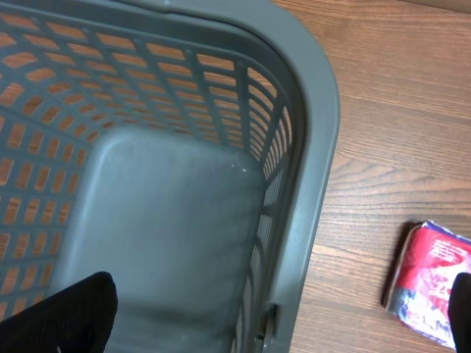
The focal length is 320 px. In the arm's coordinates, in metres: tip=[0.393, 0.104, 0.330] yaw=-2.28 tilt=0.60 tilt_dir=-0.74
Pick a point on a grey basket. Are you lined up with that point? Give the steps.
Grey basket: pixel (150, 107)
Spot straight below the gripper: (272, 268)
Offset right in the picture: about -0.128 m
Offset up in the picture: about 0.140 m
Picture right, in the arm's axes = (cos(yaw), sin(yaw)) = (cos(-2.28), sin(-2.28)) = (-0.651, -0.759)
Picture up, in the arm's axes = (-sin(yaw), cos(yaw)) = (0.759, -0.651)
Move = offset right * picture right + offset up * picture up = -0.128 * (-0.651, -0.759) + 0.140 * (0.759, -0.651) = (0.190, 0.006) m
Goal = tip + move = (0.393, 0.104) + (0.190, 0.006) = (0.583, 0.110) m
Distance to move = sqrt(0.190^2 + 0.006^2) = 0.190 m
Lined up (within 0.02 m)? 0.190 >= 0.02, so no
